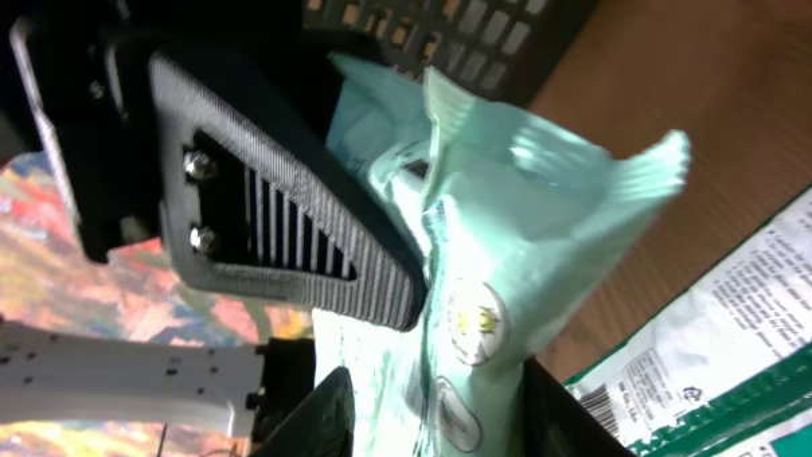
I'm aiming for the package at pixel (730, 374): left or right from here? right
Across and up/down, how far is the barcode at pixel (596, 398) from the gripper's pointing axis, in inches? right 3.9 inches, down 4.7 inches
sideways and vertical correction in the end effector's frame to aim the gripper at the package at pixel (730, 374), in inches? right 5.3 inches, down 2.4 inches
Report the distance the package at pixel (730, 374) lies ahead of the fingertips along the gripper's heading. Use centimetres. 7.8 centimetres
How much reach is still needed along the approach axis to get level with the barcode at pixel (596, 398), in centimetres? 12.3 centimetres
